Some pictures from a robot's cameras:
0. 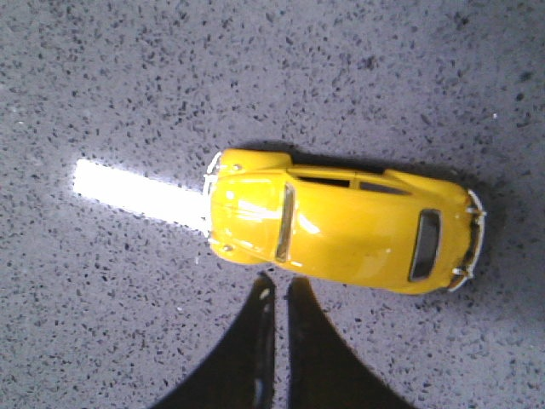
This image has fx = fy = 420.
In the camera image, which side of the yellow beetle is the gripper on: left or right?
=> Left.
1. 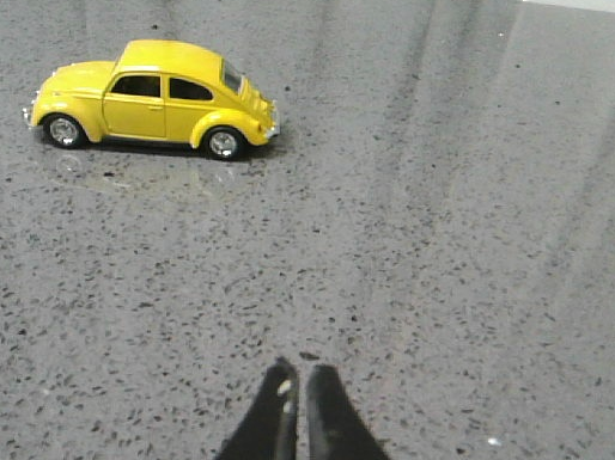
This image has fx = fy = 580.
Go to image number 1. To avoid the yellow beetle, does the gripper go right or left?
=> Right.
